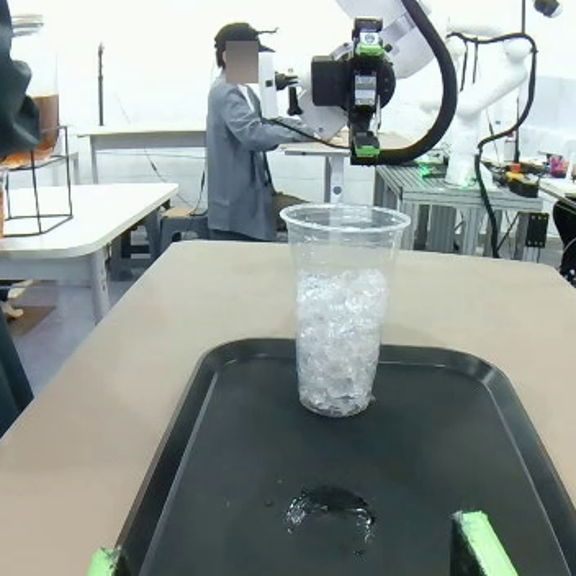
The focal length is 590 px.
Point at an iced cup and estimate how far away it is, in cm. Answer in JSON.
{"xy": [346, 246], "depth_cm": 37.5}
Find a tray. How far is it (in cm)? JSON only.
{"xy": [259, 575], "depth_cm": 30.4}
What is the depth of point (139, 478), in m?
0.377
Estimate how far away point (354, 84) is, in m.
0.561
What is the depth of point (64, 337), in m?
2.731
